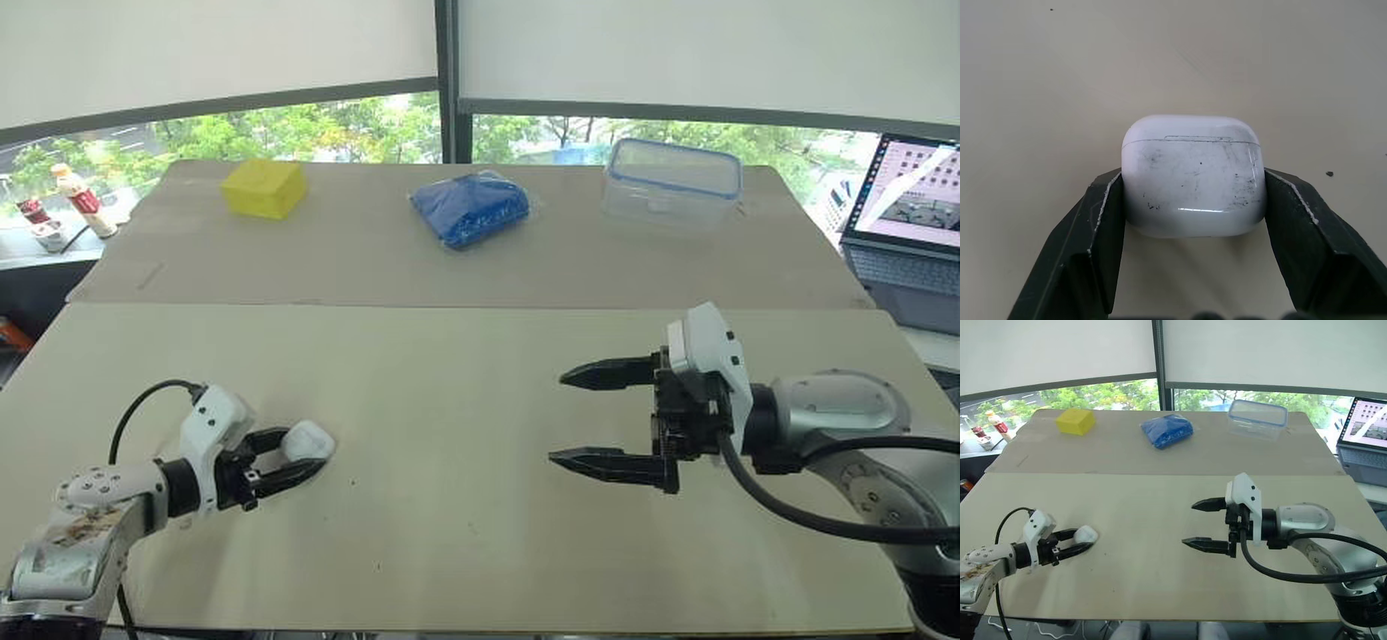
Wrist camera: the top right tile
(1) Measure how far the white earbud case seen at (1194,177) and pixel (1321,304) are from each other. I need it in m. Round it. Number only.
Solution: 0.05
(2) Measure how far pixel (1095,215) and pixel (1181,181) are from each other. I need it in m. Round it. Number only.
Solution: 0.03
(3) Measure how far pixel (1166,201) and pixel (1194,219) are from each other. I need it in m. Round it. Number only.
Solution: 0.01
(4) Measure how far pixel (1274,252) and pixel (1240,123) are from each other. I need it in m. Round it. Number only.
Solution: 0.04
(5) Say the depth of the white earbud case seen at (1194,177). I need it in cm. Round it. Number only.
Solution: 8
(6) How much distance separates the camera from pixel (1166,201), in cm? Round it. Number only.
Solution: 8
